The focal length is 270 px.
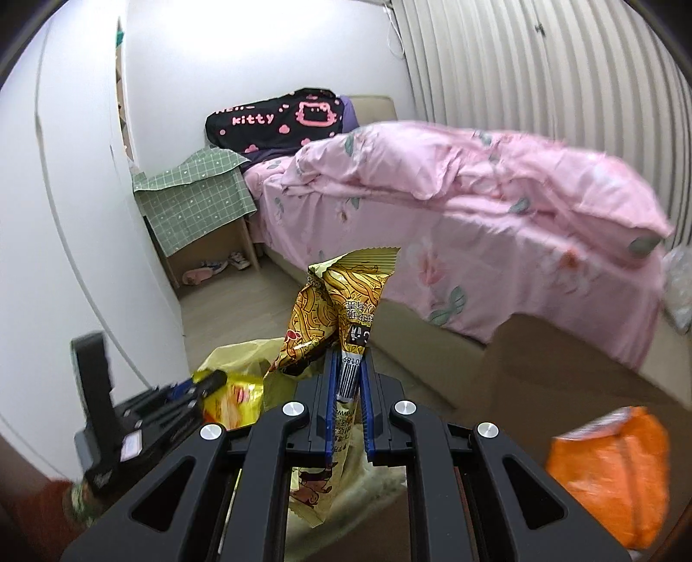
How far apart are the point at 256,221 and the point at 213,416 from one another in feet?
4.750

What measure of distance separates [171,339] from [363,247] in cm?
85.2

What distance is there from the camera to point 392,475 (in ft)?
0.652

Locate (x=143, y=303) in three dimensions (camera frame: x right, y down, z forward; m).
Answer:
(-0.696, 0.042, 0.722)

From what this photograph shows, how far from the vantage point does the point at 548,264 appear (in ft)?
1.049

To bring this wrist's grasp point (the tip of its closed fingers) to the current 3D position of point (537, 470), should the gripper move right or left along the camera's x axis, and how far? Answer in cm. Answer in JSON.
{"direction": "right", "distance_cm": 4.8}

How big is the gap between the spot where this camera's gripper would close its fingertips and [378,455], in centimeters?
6.6

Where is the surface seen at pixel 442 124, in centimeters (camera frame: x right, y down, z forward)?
(88.6, -155.4, 202.6)

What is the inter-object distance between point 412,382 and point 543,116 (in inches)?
81.38

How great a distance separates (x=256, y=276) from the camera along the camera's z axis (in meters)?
1.593

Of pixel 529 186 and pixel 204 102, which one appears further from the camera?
pixel 204 102

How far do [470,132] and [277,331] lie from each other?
106.2 cm

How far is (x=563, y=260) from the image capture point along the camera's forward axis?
29.6 centimetres

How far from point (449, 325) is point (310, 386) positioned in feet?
1.741

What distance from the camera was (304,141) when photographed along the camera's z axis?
163.2 centimetres

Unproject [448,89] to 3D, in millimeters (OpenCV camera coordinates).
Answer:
(906, -1804, 1750)

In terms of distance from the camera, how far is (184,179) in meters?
1.129

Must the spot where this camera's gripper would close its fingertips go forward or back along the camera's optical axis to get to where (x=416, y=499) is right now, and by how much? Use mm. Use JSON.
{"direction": "back", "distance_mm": 83}

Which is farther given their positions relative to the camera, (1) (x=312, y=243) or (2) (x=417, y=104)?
(2) (x=417, y=104)

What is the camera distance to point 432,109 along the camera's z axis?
202.4 cm

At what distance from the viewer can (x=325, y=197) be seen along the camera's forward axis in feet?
2.587

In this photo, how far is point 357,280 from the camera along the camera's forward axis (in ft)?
0.397

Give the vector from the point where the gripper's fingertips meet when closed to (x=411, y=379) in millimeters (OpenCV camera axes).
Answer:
(203, 246, 678)

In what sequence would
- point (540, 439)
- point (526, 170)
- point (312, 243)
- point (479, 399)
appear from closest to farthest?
point (540, 439) < point (479, 399) < point (526, 170) < point (312, 243)

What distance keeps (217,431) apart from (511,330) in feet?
1.033

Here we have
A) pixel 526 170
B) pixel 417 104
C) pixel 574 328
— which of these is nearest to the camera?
pixel 574 328
